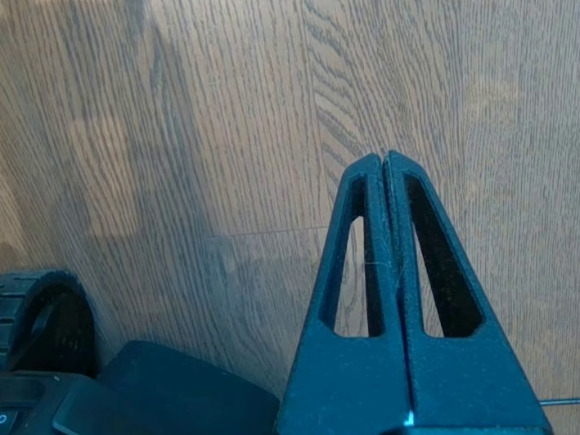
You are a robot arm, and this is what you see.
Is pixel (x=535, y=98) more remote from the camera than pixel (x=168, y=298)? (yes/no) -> no
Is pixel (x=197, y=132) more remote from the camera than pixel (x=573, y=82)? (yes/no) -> yes
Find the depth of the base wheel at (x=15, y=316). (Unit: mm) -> around 474 millimeters
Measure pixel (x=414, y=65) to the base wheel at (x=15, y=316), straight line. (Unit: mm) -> around 398 millimeters
